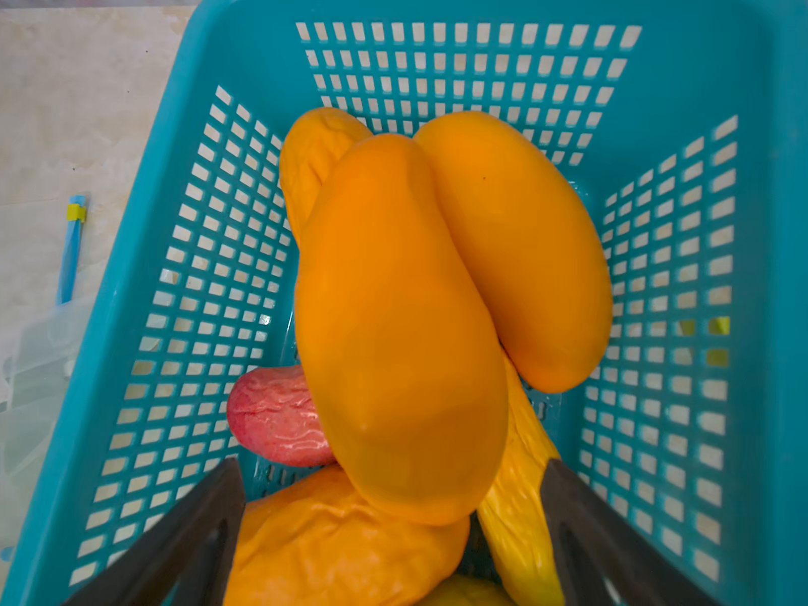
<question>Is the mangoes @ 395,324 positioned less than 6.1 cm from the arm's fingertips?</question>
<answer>yes</answer>
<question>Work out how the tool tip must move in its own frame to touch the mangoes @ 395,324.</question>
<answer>0.1 cm to the left / 2.7 cm up / 3.5 cm forward</answer>
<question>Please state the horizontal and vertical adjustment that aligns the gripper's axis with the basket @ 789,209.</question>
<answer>12.7 cm to the right / 6.1 cm up</answer>
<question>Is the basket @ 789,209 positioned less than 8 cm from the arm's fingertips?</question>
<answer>no</answer>
